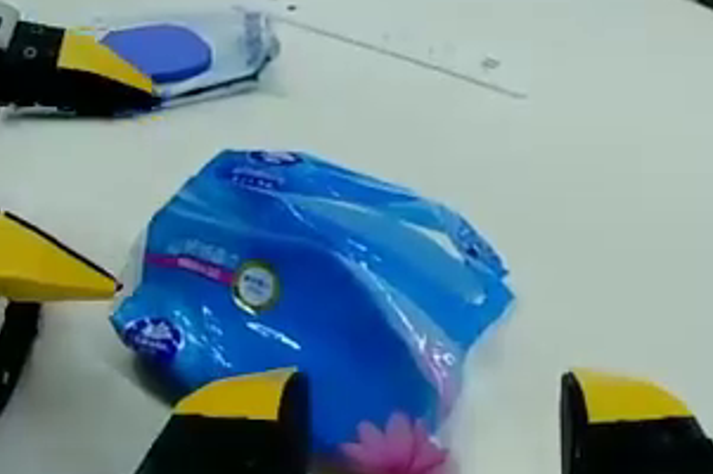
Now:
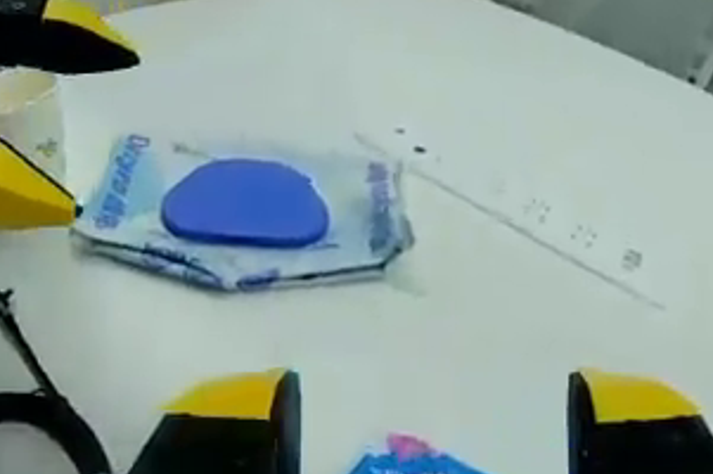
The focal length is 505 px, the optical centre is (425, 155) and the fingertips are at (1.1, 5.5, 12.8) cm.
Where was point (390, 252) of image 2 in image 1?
[260, 64]
